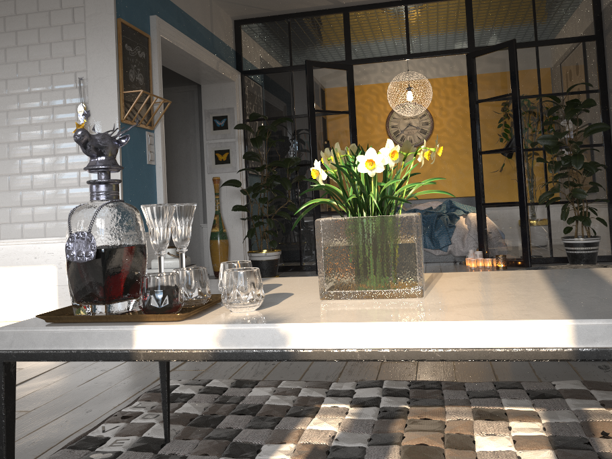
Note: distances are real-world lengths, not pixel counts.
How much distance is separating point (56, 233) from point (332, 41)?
384 centimetres

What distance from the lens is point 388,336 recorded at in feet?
3.31

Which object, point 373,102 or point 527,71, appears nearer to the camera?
point 527,71

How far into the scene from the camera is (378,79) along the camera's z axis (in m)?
9.23

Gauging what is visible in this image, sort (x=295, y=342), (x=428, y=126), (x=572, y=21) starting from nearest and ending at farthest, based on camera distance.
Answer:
(x=295, y=342), (x=572, y=21), (x=428, y=126)

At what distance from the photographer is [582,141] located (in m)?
6.20

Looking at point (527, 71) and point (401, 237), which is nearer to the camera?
point (401, 237)

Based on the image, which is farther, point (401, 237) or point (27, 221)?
point (27, 221)

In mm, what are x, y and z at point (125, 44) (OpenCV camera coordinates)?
(-1344, -1375, 4348)

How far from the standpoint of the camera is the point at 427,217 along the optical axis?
7.17 m

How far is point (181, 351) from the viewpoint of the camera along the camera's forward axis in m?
1.08

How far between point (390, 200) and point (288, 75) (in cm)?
582

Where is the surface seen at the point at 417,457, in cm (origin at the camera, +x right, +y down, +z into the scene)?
(30, 61, 166)

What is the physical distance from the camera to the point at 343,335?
40.3 inches

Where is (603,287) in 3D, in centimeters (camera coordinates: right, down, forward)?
(62, 12, 126)

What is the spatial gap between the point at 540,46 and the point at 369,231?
5.87 m

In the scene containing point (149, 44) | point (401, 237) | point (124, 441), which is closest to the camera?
point (401, 237)

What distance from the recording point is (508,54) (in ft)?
19.5

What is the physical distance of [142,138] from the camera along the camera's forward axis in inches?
181

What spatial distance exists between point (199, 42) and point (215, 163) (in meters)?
1.53

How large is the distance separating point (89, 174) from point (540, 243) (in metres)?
4.57

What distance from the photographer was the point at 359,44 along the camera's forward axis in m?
6.63

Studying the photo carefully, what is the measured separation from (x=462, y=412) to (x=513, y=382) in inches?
15.6
